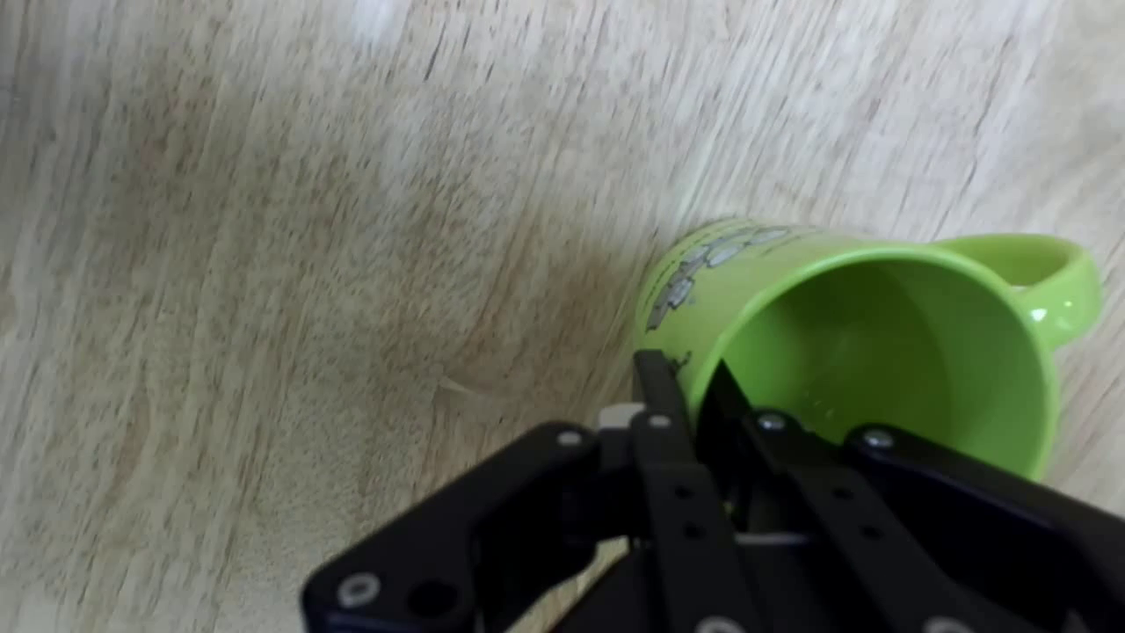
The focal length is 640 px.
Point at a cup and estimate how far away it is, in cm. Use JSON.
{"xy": [880, 352], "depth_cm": 20.9}
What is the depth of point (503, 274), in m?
0.229
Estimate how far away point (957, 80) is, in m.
0.218
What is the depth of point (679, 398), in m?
0.142
